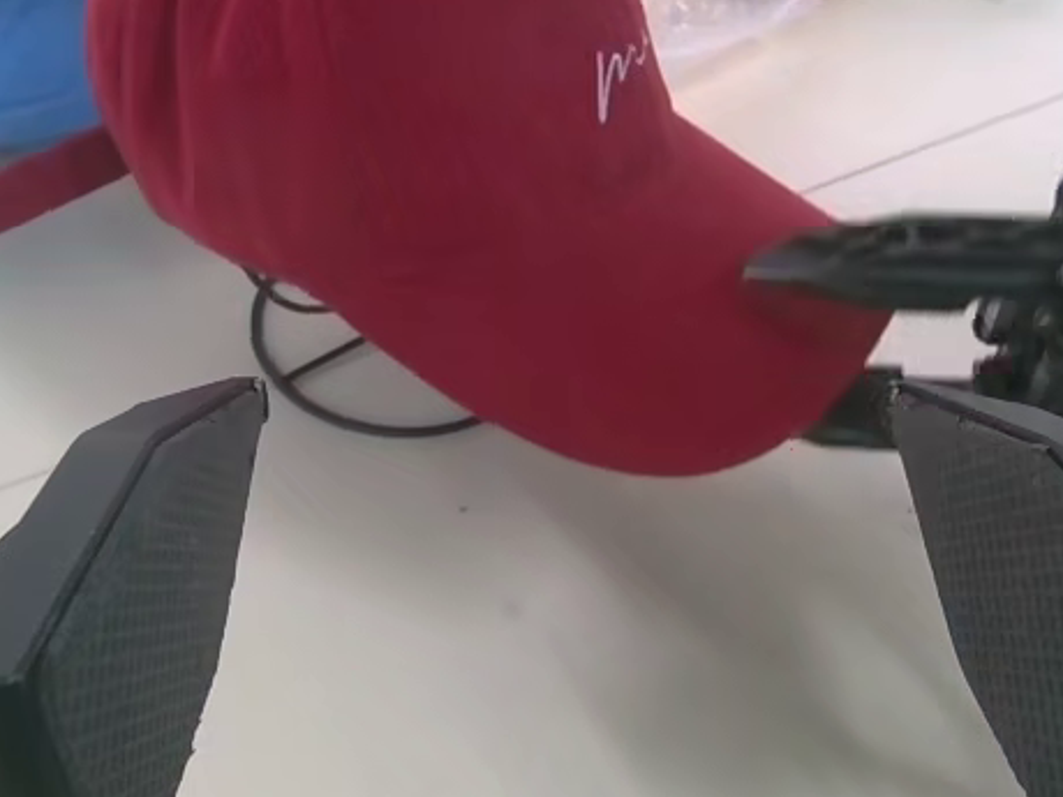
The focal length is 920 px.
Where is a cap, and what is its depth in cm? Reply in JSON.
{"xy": [373, 65], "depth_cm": 22.2}
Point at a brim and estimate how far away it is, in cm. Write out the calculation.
Location: (611, 338)
Endpoints: (563, 220), (690, 475)
Span in the image = √((690 - 563)² + (475 - 220)²) = 285 px
Actual span ≈ 7.3 cm
Distance from the camera = focal length · actual span / span in the image = 920 · 7.3 / 285 = 23.6 cm
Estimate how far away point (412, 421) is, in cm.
34.4
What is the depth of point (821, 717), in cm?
27.6
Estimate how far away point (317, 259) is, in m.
0.239
